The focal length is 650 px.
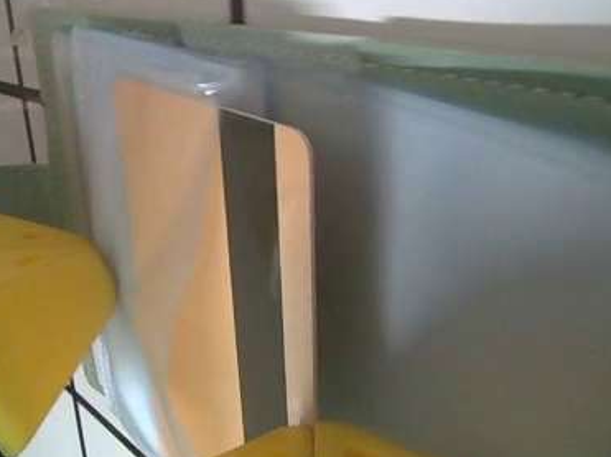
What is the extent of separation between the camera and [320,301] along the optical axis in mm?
97

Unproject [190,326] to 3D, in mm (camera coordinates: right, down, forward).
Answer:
(-22, 18, 122)

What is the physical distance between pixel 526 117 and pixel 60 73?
11.3cm

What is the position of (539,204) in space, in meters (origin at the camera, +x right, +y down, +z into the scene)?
(0.024, -0.002, 0.067)

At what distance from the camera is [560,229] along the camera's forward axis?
0.216ft

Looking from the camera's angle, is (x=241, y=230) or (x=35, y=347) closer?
(x=241, y=230)

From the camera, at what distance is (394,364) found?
0.09 meters

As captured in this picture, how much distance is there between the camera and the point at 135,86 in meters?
0.12

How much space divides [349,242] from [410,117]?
0.068ft

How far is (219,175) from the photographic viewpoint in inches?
3.97

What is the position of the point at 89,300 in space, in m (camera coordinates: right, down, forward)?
(-0.045, 0.015, 0.134)

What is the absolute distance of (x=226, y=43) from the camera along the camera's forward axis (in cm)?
10.4

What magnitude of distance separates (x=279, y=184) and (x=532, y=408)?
0.04 meters

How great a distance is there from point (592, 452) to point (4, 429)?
0.10 metres

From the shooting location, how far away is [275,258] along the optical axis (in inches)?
3.75

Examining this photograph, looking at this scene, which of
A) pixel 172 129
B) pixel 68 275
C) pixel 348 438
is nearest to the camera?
pixel 348 438

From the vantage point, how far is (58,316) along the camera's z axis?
12.8cm

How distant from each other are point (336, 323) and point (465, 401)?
2.3 centimetres

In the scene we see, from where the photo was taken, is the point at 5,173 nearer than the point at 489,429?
No

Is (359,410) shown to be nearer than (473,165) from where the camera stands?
No

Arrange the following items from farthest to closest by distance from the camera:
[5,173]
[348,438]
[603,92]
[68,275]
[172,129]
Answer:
1. [5,173]
2. [68,275]
3. [172,129]
4. [348,438]
5. [603,92]

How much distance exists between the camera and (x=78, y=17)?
14.1 cm
